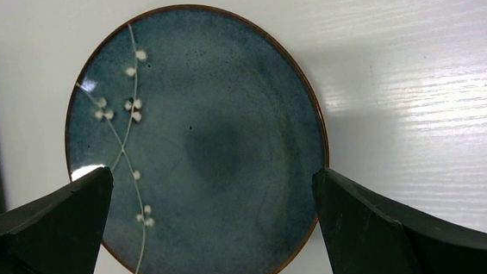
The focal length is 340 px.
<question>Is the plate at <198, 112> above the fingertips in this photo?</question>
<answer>Yes.</answer>
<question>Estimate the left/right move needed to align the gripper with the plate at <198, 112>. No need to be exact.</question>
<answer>Looks like 1 centimeter left.</answer>
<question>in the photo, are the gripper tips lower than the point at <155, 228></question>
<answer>No.</answer>
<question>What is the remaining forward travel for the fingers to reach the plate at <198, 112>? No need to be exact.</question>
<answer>Still 9 centimeters.</answer>
